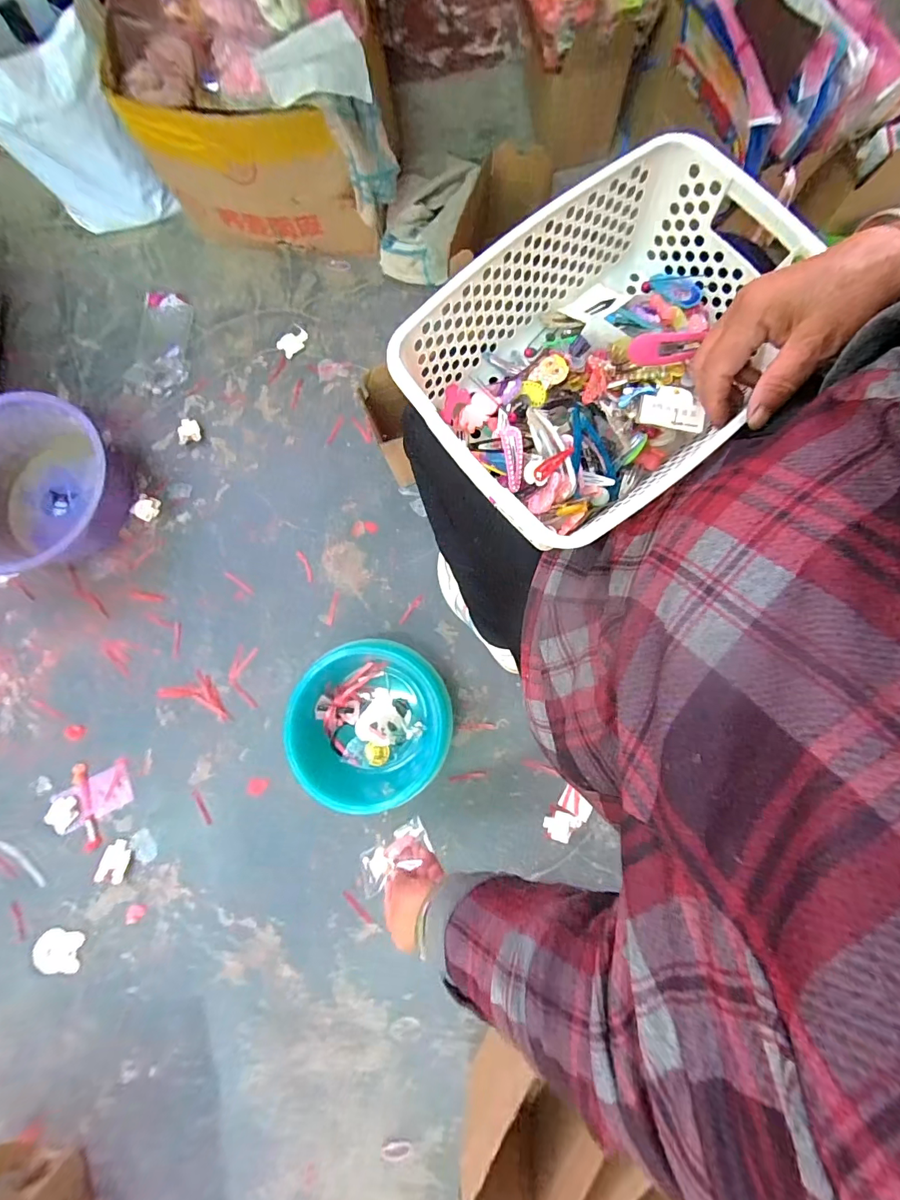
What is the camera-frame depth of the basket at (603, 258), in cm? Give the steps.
Edge pixels: (455, 465), (781, 204)
Physical size across the line of sight ~ 32.2 cm
Apparent size = sqrt((781 - 455)**2 + (465 - 204)**2) = 418 px
Focal length ~ 450 px
Depth = focal length * physical size / apparent size = 450 * 32.2 / 418 = 34.7 cm
